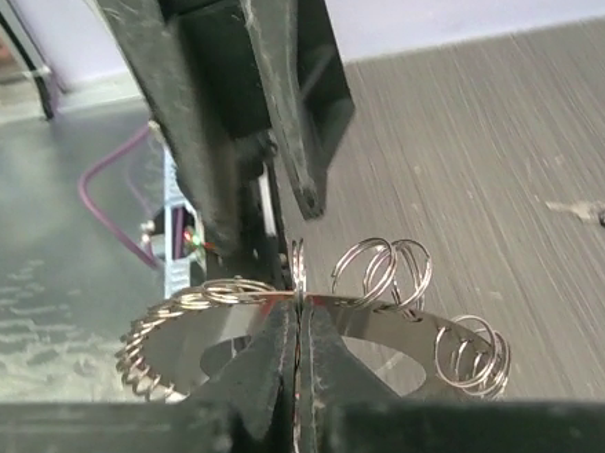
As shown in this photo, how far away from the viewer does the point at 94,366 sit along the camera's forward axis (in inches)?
21.28

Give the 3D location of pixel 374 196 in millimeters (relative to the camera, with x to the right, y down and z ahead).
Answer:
(84, -35, 634)

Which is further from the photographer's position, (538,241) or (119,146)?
(119,146)

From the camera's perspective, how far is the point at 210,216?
0.152m

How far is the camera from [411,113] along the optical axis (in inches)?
27.88

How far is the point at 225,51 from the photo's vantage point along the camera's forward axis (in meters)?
0.196

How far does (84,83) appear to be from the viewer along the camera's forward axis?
797 millimetres

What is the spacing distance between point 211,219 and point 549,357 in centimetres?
44.8

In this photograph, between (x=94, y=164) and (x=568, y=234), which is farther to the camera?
(x=94, y=164)

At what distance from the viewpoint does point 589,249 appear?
1.838ft

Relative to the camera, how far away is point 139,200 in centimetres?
66.7

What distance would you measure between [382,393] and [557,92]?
2.372 feet

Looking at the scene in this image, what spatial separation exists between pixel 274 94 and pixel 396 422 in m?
0.135

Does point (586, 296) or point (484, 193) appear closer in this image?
point (586, 296)

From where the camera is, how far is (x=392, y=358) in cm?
51.3

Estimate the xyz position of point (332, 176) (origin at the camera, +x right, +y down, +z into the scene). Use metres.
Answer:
(0.037, -0.060, 0.659)

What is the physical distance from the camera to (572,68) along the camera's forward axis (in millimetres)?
726

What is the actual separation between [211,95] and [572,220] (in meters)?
0.505

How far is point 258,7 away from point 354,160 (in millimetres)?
517

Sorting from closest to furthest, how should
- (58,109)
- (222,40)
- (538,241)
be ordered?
(222,40)
(538,241)
(58,109)

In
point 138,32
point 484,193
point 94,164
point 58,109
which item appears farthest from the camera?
point 58,109

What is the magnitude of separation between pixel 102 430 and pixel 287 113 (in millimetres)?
132

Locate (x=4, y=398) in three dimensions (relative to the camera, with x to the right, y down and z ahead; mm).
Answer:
(-297, 172, 531)
